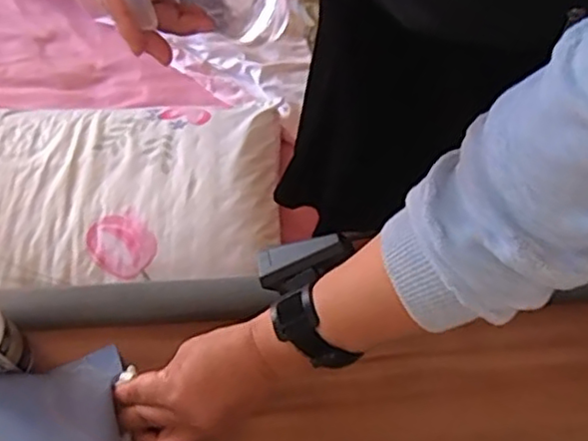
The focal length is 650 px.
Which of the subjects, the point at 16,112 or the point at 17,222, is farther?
the point at 16,112

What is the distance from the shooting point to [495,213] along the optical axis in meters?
0.33

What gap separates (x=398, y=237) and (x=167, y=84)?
0.94m

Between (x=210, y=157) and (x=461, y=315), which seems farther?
(x=210, y=157)

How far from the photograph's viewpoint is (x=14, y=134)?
3.503 ft

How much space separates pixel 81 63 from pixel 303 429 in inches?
37.85

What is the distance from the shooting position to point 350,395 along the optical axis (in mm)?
536

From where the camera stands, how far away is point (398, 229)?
39.7cm

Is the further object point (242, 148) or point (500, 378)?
point (242, 148)

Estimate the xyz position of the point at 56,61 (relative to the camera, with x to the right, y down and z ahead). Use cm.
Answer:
(-46.0, -30.9, 124.2)

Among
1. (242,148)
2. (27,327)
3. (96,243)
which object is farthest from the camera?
(242,148)

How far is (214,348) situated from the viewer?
470 mm

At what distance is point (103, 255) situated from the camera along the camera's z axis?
3.077 feet

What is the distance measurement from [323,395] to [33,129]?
0.78 metres

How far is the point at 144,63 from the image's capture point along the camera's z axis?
1.24 metres

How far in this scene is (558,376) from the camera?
1.869ft

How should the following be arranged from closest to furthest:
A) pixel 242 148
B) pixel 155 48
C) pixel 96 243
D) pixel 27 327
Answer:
pixel 155 48 → pixel 27 327 → pixel 96 243 → pixel 242 148

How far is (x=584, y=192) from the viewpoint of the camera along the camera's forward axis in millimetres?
292

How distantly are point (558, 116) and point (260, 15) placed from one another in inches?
9.79

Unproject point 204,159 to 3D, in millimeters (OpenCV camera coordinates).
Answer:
(-142, -97, 1022)

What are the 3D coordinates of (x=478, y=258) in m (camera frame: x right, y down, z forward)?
(0.096, 0.020, 0.344)

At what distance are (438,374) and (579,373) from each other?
0.402 feet

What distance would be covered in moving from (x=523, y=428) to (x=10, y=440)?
40.1 centimetres
